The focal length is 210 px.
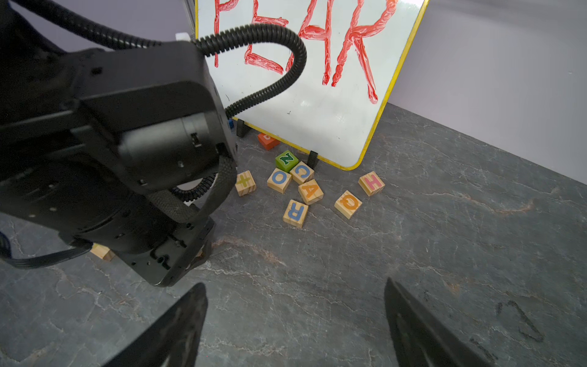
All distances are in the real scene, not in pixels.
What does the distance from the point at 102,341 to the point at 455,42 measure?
65.8 centimetres

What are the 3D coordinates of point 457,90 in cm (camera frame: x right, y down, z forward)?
(32.2, -16.3, 40.5)

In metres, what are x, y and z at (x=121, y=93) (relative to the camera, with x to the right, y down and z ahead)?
(-0.068, -0.031, 0.080)

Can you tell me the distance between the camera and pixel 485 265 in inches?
11.22

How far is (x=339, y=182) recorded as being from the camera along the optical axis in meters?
0.353

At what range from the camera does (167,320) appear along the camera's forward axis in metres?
0.072

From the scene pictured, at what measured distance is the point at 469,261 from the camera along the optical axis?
287 millimetres

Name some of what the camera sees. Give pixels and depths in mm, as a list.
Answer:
- block (310, 191): 325 mm

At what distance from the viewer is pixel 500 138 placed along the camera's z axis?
409 millimetres

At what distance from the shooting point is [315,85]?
1.024 feet

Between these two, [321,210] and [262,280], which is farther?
[321,210]

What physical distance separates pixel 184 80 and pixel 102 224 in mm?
94

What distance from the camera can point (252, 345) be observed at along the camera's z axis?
23.1 cm

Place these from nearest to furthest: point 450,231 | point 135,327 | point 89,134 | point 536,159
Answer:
point 89,134
point 135,327
point 450,231
point 536,159

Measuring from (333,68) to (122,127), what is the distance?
27.3cm

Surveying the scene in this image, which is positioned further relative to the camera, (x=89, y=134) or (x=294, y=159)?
(x=294, y=159)

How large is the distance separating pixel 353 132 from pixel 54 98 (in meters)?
0.298

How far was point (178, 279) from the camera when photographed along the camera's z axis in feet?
0.588
